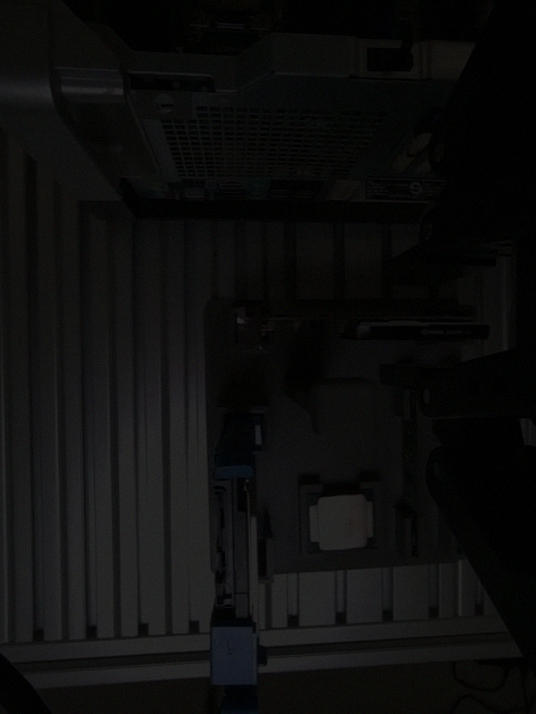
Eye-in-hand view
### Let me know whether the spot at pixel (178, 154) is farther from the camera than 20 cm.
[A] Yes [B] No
A

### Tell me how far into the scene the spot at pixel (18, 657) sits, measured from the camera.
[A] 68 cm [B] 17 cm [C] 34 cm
C

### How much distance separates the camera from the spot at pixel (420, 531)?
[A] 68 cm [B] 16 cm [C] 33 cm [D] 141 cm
C

